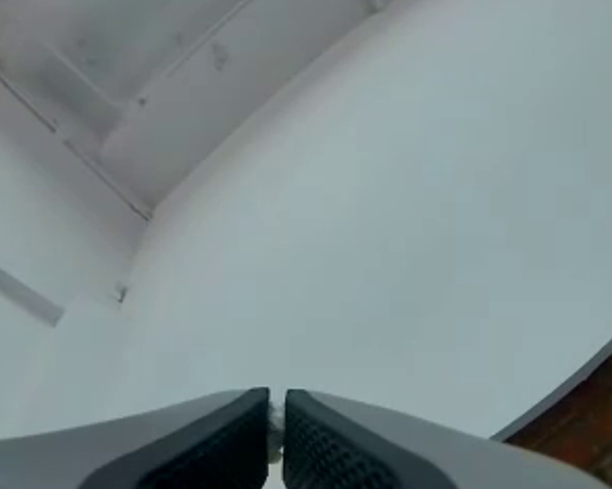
1. Work out how far pixel (90, 80) is from the camera's viewpoint. Answer in centimeters. Round it. Digits only.
131
2. Pixel (442, 269) and pixel (26, 152): which of them is farther from the lens?
pixel (26, 152)
3. What is the distance between the camera and pixel (265, 196)? Answer in centimeters. Round it. Digits only.
87
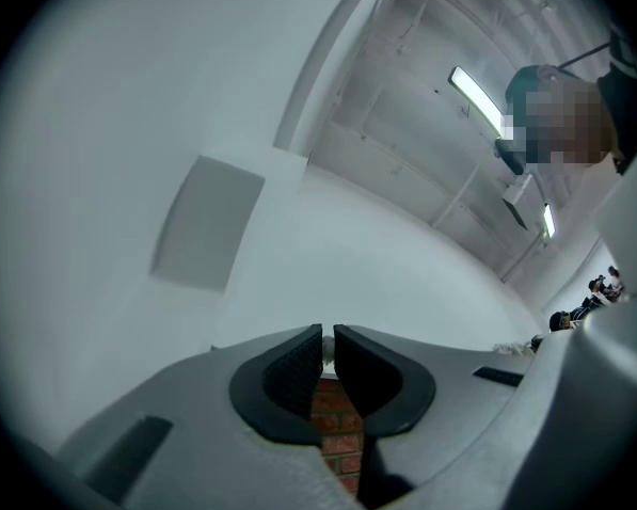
4. Work out how far pixel (341, 238) is from the camera's viewpoint. Answer in centimeters. Round it. Digits only.
67
5. Pixel (397, 163) and pixel (265, 128): which of them is farther from the lens?
pixel (397, 163)
6. What is the distance between the camera and pixel (296, 213)? Answer in centimeters. Round it. Digits only.
67
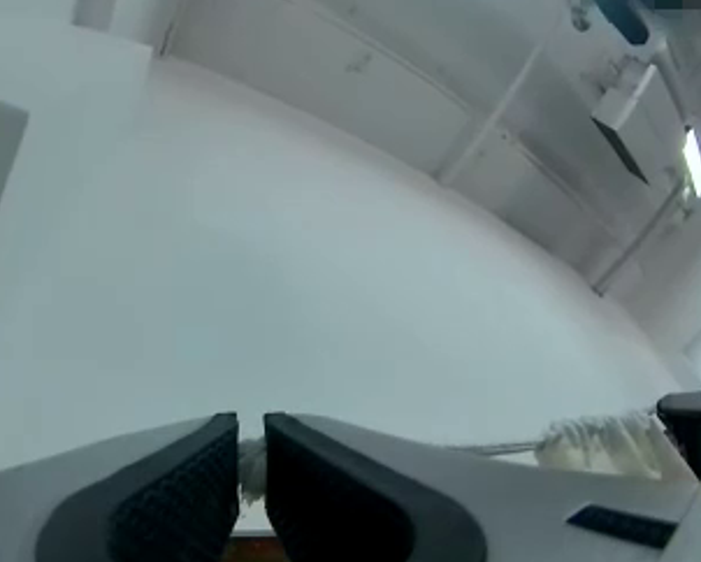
7. Work out how far pixel (537, 198) is from the camera's viewpoint. Answer in centimeters. Round it. Digits only.
260
8. Pixel (228, 110) and pixel (110, 189): which of them is farther from the lens?
pixel (228, 110)
9. What is the distance between the camera and pixel (465, 300)? Answer in centimeters. Round it. Digits only.
102
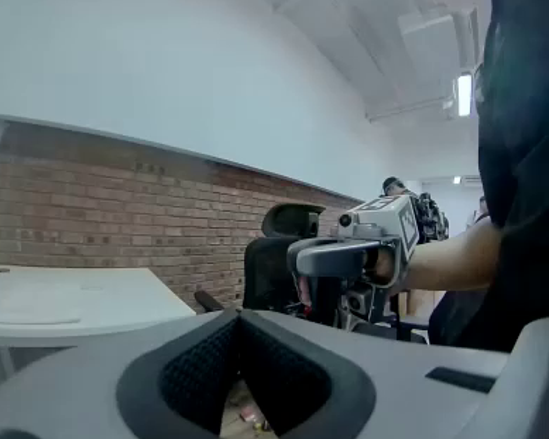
10. Work out how far pixel (312, 161) is from the camera's viewpoint. Answer in centimeters. Round it. Digits only.
194
11. Pixel (311, 281) and pixel (44, 112): which of them is farther from the lens?
pixel (44, 112)
12. What is the distance between the camera and pixel (366, 78)? Answer in centimeters. Round it. Digits only.
259
